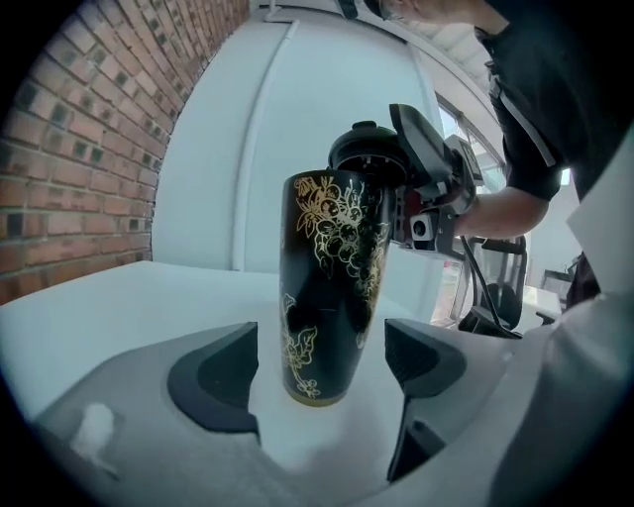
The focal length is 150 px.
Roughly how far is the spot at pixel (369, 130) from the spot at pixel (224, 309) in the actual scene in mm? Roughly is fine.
roughly 323 millimetres

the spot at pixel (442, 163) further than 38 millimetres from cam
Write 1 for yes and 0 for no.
1

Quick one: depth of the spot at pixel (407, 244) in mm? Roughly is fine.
roughly 180 millimetres

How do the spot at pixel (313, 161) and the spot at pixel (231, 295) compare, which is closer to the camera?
the spot at pixel (231, 295)

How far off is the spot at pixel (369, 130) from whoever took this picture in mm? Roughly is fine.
roughly 101 millimetres

